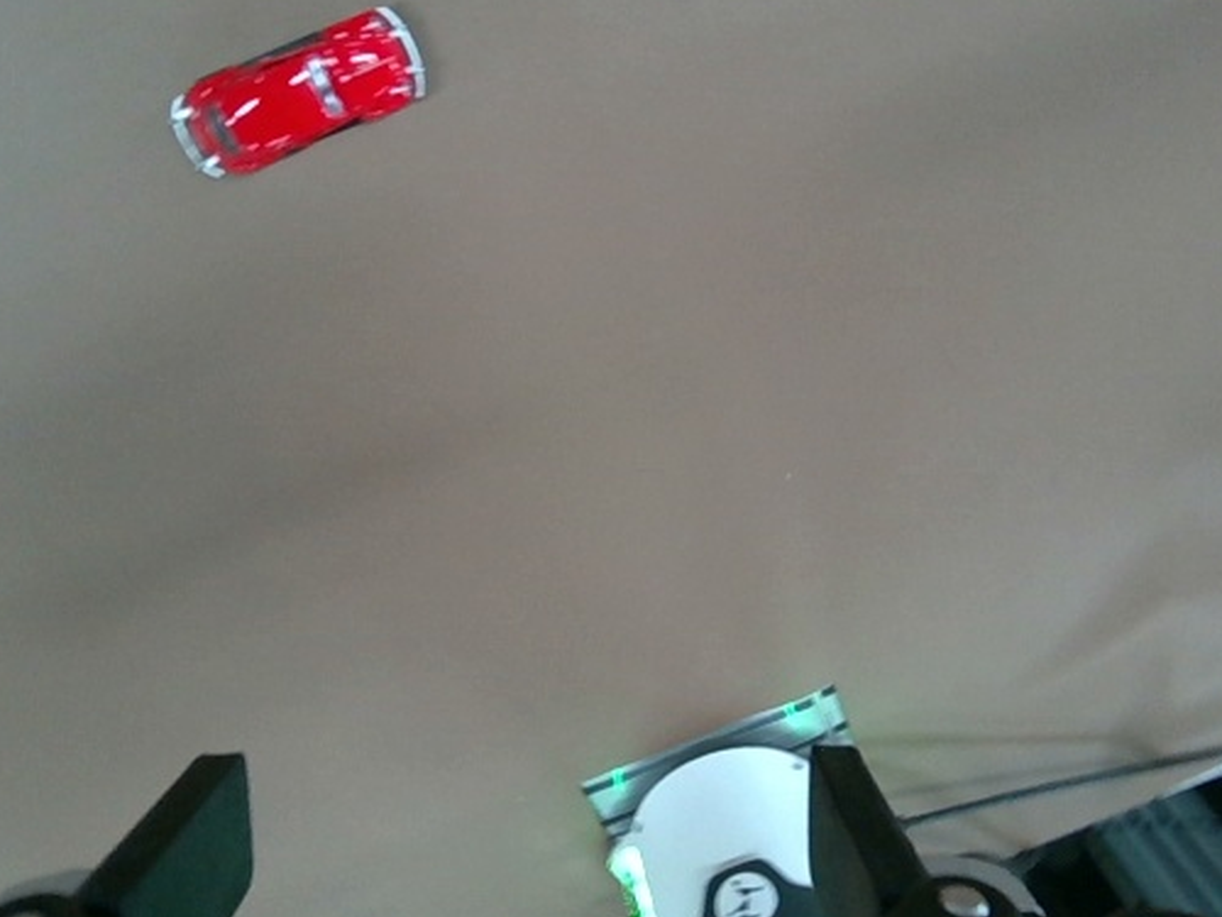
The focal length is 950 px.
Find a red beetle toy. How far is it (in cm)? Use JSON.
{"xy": [355, 69], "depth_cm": 43.3}
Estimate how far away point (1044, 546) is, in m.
0.650
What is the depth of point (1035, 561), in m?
0.655
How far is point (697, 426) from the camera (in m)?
0.569
